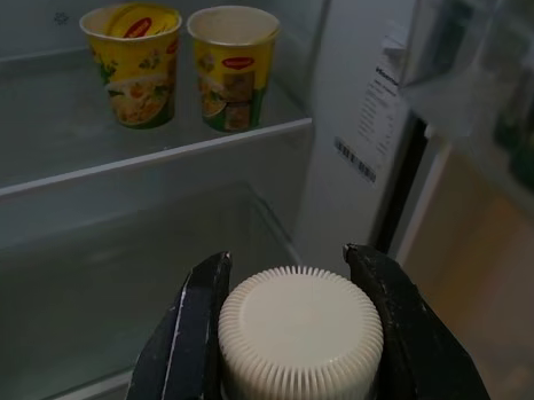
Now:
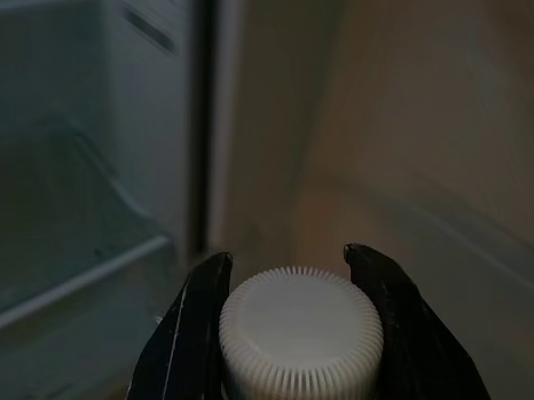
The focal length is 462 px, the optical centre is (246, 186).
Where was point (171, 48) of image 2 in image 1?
[372, 179]
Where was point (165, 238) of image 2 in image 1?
hidden
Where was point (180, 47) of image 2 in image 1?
[381, 182]
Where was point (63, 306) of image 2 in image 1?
hidden
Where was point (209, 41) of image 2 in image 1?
[404, 184]
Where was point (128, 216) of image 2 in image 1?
hidden
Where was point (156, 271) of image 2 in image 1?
hidden
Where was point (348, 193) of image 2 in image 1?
[504, 321]
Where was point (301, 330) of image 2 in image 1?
moved
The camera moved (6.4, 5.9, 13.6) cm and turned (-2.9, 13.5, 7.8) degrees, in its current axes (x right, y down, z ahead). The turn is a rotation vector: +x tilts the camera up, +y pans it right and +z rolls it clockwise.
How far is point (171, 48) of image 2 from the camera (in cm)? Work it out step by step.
Match in image 1: (372, 179)
Lens distortion: small
Corrected for the turn = (372, 179) rotated by (2.9, -13.5, -7.8) degrees = (257, 147)
Shift in y = 147 - 48 = 99 px
Pixels from centre = 147 - 186 = -39 px
Depth = (focal length × move down - pixels from centre × move ahead) / shift = (462 × 5.9 - (-39) × 13.6) / 99 = (2725.8 - (-530.4)) / 99 = 3256.2 / 99 = 32.9 cm
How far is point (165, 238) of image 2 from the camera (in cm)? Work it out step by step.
Match in image 1: hidden, so can't triangulate
Depth by eye ≈ 47.0 cm
